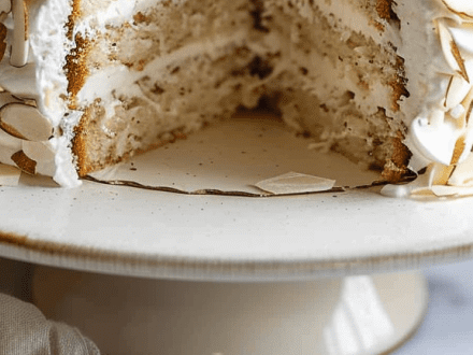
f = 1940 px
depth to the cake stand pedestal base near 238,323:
55 centimetres
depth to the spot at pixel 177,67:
60 centimetres
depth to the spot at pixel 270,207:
53 centimetres
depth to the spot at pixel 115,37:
57 centimetres
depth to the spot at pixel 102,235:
51 centimetres
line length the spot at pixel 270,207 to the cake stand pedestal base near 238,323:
4 centimetres
